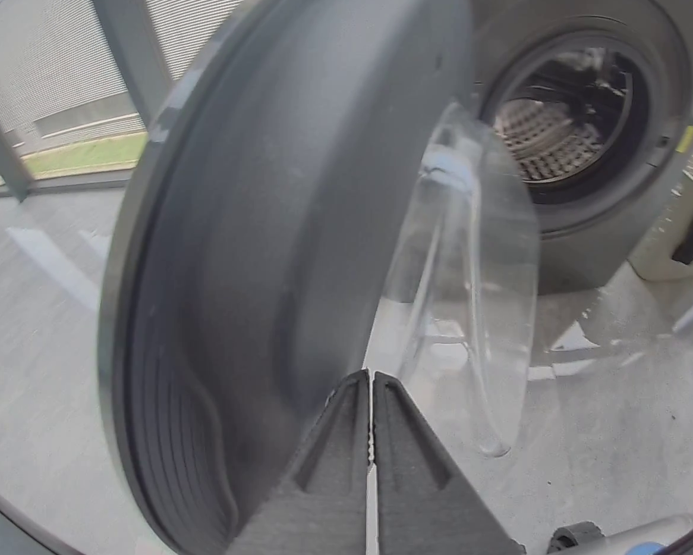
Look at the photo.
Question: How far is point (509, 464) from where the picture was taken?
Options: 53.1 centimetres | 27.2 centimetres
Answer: 53.1 centimetres

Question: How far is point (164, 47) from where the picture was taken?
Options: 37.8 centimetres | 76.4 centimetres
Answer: 76.4 centimetres

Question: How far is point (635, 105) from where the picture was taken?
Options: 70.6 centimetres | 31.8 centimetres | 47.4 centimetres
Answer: 31.8 centimetres

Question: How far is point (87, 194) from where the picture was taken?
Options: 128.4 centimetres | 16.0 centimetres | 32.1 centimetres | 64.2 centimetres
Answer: 128.4 centimetres

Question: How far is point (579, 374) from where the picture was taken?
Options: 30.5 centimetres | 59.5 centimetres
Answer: 59.5 centimetres

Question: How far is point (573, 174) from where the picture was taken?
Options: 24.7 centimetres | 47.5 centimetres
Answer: 47.5 centimetres

